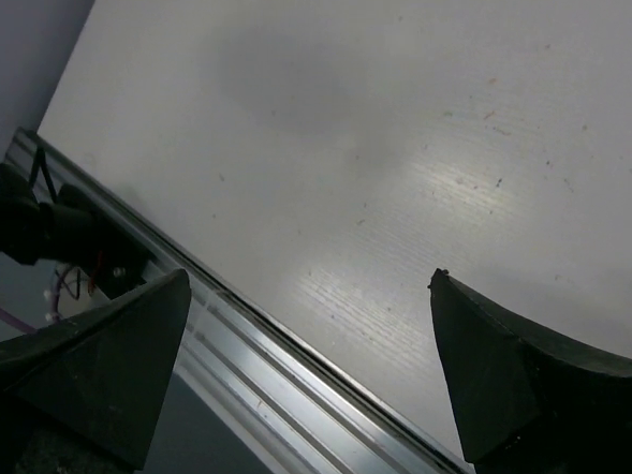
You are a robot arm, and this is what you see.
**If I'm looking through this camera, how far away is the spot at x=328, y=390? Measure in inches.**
roughly 13.2 inches

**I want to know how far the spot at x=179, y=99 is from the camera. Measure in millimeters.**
roughly 482 millimeters

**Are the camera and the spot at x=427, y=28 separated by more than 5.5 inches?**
yes

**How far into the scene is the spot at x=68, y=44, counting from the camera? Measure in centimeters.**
roughly 66.1 centimeters

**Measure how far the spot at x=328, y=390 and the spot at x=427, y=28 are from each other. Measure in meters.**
roughly 0.303 meters

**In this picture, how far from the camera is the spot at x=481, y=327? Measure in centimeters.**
roughly 10.1 centimeters

